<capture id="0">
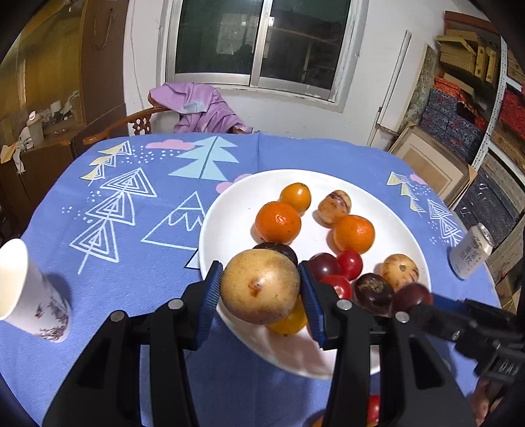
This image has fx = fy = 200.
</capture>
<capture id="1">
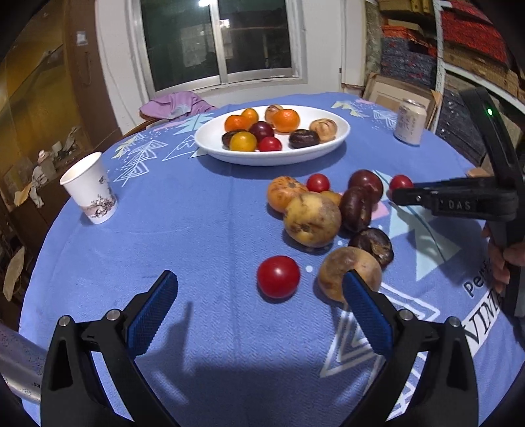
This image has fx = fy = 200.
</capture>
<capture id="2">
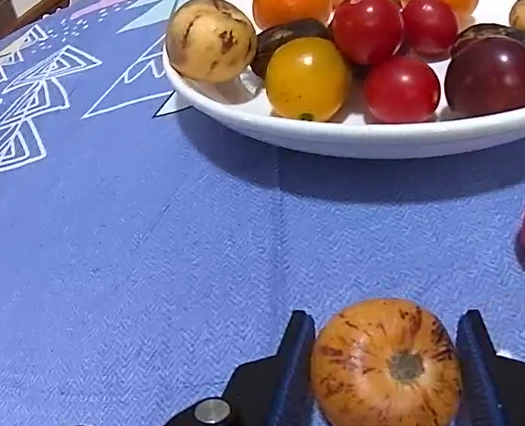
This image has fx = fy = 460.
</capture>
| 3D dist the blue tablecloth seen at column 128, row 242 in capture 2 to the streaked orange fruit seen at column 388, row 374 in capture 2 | 12.9 cm |
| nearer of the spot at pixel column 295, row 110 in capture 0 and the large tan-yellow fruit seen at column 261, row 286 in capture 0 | the large tan-yellow fruit seen at column 261, row 286 in capture 0 |
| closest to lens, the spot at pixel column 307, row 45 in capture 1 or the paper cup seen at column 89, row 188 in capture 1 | the paper cup seen at column 89, row 188 in capture 1 |
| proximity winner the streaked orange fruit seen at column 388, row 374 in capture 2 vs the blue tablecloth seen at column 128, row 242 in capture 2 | the streaked orange fruit |
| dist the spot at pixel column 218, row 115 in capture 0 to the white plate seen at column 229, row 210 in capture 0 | 70.9 cm |
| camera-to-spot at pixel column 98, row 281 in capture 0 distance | 14.7 cm |
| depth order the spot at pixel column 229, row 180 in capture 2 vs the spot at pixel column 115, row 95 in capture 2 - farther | the spot at pixel column 115, row 95 in capture 2 |
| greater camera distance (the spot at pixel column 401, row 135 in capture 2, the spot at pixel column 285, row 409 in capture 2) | the spot at pixel column 401, row 135 in capture 2 |
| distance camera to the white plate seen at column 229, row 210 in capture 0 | 21.0 cm |
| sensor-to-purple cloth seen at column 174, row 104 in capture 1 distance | 89.9 cm |
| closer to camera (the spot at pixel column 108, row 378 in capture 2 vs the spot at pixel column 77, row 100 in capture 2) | the spot at pixel column 108, row 378 in capture 2 |
